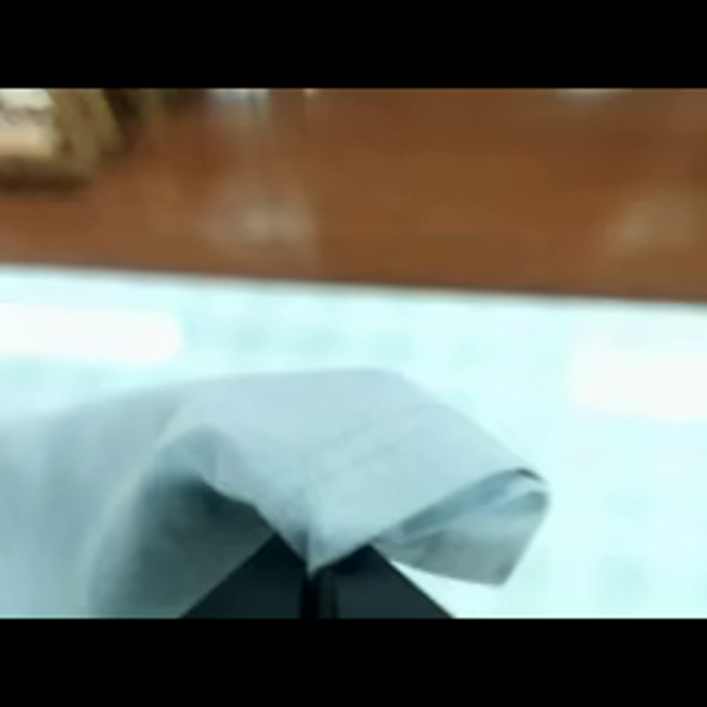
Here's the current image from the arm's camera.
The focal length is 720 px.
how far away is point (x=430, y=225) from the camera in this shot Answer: The camera is 83.3 centimeters from point (x=430, y=225).
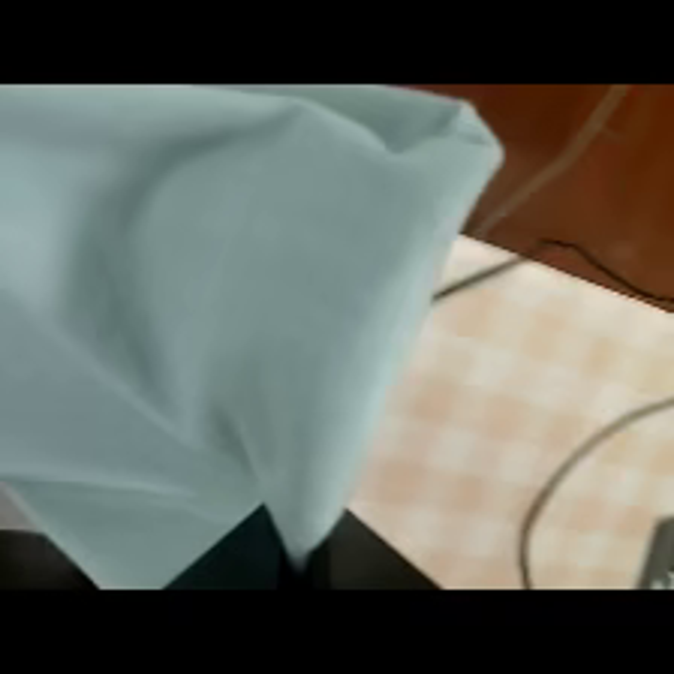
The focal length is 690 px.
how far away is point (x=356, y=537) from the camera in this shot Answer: The camera is 15.8 centimeters from point (x=356, y=537).
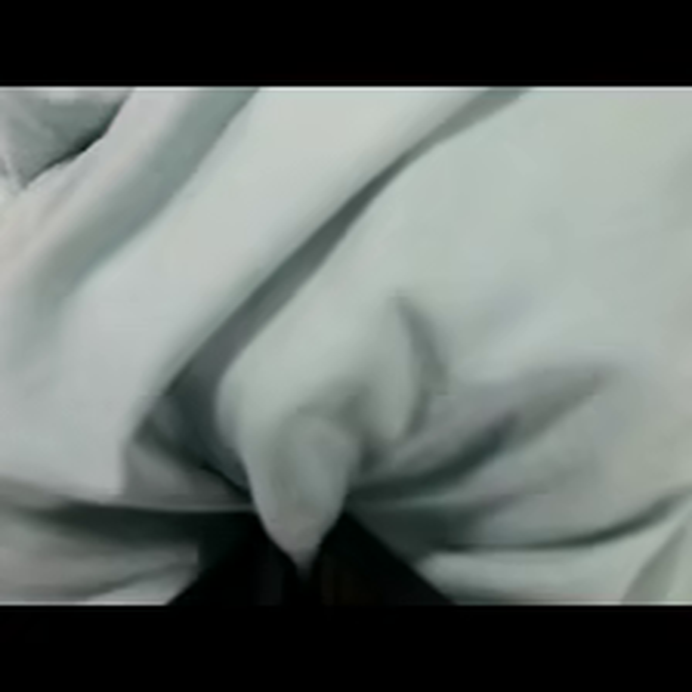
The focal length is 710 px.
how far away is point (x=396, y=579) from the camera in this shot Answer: The camera is 14.3 centimeters from point (x=396, y=579).
